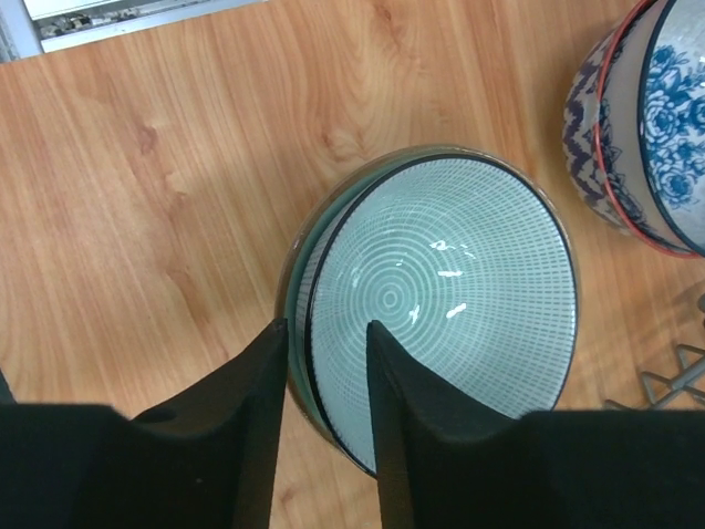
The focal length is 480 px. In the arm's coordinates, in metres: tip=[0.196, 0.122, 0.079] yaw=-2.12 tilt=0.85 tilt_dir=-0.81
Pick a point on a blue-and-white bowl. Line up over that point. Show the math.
Blue-and-white bowl: at (702, 133)
Where the gripper would land: (283, 300)
Gap right in the picture ≈ 0.200 m
Gap up in the picture ≈ 0.083 m
Picture right, in the arm's axes = (cos(yaw), sin(yaw)) = (cos(-2.12), sin(-2.12)) = (-0.522, -0.853)
Picture up, in the arm's axes = (-sin(yaw), cos(yaw)) = (0.853, -0.522)
Move = gap right · picture right + gap up · picture up = 0.200 · (-0.522, -0.853) + 0.083 · (0.853, -0.522) = (-0.034, -0.214) m
Target = tip + move = (0.196, 0.122) + (-0.034, -0.214) = (0.162, -0.092) m
Length of the move = √((-0.034)² + (-0.214)²) = 0.217 m
Already lined up (within 0.02 m)? 0.217 ≥ 0.02, so no
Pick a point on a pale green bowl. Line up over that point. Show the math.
Pale green bowl: at (447, 321)
Where the gripper would land: (283, 300)
Gap right in the picture ≈ 0.059 m
Gap up in the picture ≈ -0.005 m
Picture right, in the arm's axes = (cos(yaw), sin(yaw)) = (cos(-2.12), sin(-2.12)) = (-0.522, -0.853)
Picture up, in the arm's axes = (-sin(yaw), cos(yaw)) = (0.853, -0.522)
Move = gap right · picture right + gap up · picture up = 0.059 · (-0.522, -0.853) + (-0.005) · (0.853, -0.522) = (-0.035, -0.048) m
Target = tip + move = (0.196, 0.122) + (-0.035, -0.048) = (0.161, 0.074) m
Length of the move = √((-0.035)² + (-0.048)²) = 0.059 m
Already lined up (within 0.02 m)? 0.059 ≥ 0.02, so no
